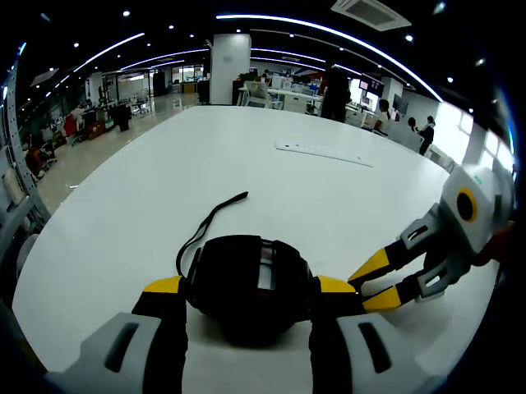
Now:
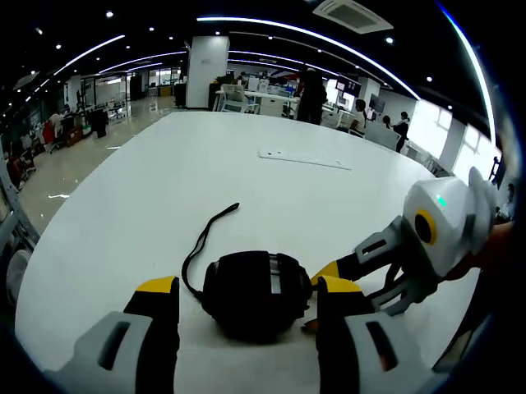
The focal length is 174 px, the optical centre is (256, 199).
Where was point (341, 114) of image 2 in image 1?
[365, 114]
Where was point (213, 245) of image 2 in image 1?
[215, 233]
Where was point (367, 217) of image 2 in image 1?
[387, 217]
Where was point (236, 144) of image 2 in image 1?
[253, 137]
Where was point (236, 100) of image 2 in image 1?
[259, 97]
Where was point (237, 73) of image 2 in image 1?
[261, 71]
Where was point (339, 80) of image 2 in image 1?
[362, 79]
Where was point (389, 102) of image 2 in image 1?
[413, 103]
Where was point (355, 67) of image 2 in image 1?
[377, 66]
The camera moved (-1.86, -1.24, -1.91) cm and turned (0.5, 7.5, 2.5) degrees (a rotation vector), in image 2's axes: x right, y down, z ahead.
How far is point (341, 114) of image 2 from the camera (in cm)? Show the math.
Same point in image 1: (365, 114)
Lens distortion: too large to triangulate
Estimated depth ~ 305.2 cm
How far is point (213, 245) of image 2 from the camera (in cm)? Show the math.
Same point in image 1: (215, 233)
Lens distortion: small
Without the rotation = (215, 233) rotated by (-0.5, -7.5, -2.5) degrees = (192, 238)
Shift in x = 192 - 213 = -21 px
Pixels from centre = 192 - 256 = -64 px
Depth = (focal length * move right - pixels from centre * move ahead) / shift = (174 * (-1.86) - (-64) * (-1.91)) / (-21) = (-323.64 - 122.24) / (-21) = -445.88 / (-21) = 21.2 cm
